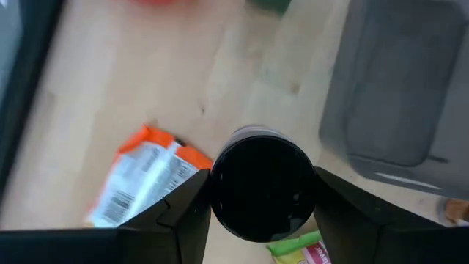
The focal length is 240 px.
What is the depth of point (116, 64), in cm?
25.0
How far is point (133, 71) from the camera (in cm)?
25.1
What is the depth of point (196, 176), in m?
0.097
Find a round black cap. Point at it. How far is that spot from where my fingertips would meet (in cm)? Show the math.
Where the fingertips would meet: pixel (258, 176), depth ~ 11.0 cm
Round black cap: pixel (261, 182), depth ~ 9.3 cm
Ahead = object depth - fingertip depth = 9.3 - 11.0 = -1.7 cm
Right of the fingertips ~ 0.0 cm
Down from the fingertips ~ 0.0 cm
Distance = sqrt(ahead**2 + right**2 + down**2) = sqrt((-1.7)**2 + 0.0**2 + 0.0**2) = 1.7 cm
